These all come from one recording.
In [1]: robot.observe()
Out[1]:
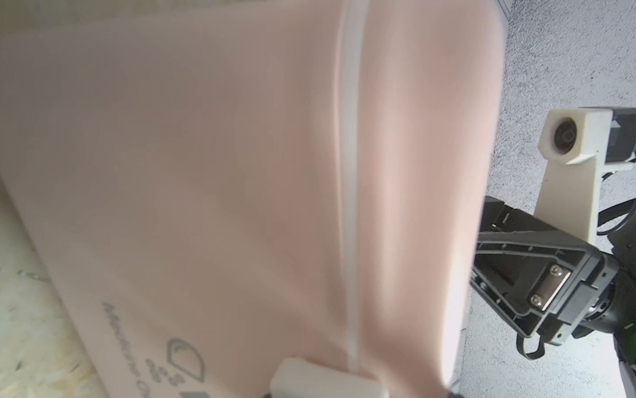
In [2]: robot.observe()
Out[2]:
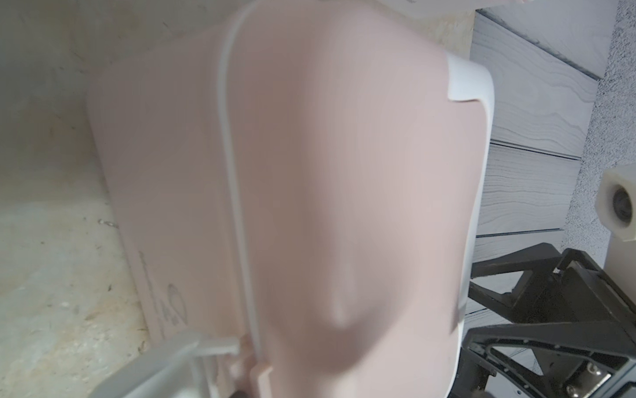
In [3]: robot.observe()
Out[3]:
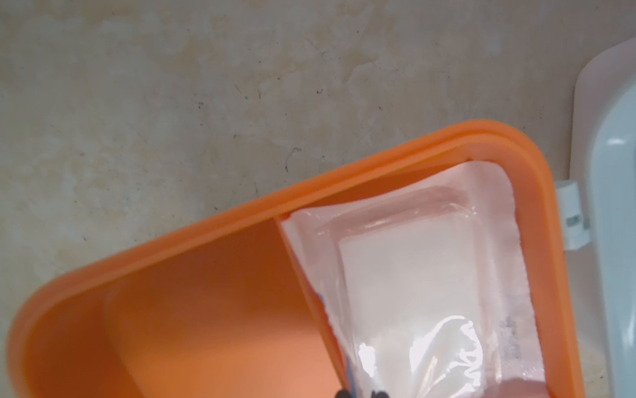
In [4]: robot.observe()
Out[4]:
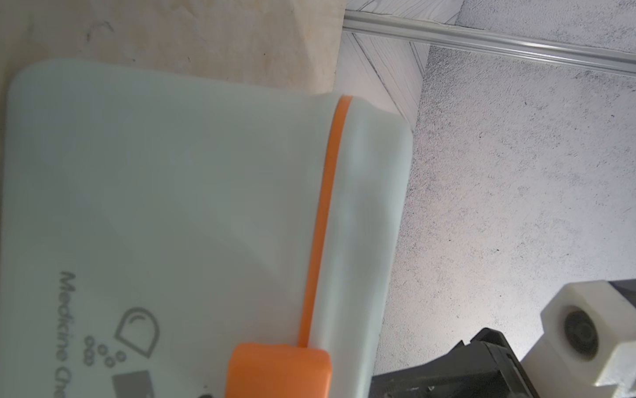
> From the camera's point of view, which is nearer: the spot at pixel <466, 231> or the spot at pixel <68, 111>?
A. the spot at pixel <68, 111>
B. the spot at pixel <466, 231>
A
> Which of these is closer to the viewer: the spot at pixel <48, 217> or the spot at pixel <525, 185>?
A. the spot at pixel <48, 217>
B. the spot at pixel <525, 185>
A
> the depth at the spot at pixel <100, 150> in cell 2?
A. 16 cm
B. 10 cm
A
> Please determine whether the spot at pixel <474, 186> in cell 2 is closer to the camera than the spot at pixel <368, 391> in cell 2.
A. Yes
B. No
B
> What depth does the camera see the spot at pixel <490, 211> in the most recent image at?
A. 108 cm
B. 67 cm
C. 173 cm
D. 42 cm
B
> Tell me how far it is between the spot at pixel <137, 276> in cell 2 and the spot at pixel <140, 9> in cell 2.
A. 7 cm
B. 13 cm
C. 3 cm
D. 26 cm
B
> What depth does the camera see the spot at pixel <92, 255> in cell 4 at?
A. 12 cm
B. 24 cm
A
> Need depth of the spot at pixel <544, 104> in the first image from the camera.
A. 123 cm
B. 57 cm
B
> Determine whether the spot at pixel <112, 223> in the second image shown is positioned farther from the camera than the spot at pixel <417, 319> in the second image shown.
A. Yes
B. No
A
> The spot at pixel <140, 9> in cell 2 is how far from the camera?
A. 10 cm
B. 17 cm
B
